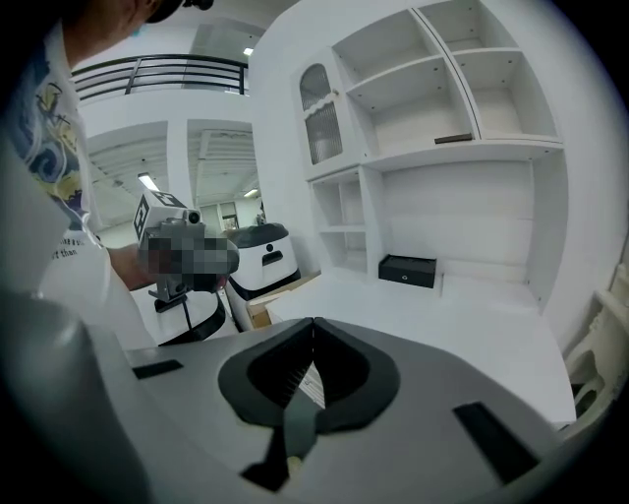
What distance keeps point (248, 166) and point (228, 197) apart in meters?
1.48

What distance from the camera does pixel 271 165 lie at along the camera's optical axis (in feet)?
4.39

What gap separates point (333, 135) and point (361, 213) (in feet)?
1.39

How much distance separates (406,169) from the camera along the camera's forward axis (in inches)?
22.56

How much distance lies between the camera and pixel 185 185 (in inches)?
42.33

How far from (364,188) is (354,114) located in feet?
1.00

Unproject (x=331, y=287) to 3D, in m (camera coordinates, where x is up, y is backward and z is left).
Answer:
(-0.170, -0.645, -0.069)

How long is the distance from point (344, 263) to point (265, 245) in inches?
20.33

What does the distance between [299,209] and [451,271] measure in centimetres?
109.8

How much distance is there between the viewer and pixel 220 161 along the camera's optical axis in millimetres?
2476

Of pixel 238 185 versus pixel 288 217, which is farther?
pixel 238 185

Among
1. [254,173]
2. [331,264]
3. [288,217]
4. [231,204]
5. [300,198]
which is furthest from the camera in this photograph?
[231,204]

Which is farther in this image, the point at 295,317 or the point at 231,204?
the point at 231,204

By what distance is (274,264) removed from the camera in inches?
39.27

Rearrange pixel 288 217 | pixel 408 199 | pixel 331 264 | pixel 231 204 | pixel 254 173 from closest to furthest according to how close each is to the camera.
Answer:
pixel 408 199, pixel 331 264, pixel 288 217, pixel 254 173, pixel 231 204

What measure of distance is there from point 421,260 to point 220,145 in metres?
3.10

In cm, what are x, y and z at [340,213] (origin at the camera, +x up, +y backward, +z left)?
(21.5, -86.0, -14.5)

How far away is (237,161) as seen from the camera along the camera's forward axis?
2.73m

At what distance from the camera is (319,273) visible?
3.207 ft

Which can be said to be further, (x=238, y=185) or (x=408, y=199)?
(x=238, y=185)

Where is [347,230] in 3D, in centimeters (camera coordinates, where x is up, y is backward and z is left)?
(7.9, -62.5, -13.4)

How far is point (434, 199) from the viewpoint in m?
0.53

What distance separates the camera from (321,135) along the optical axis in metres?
0.56
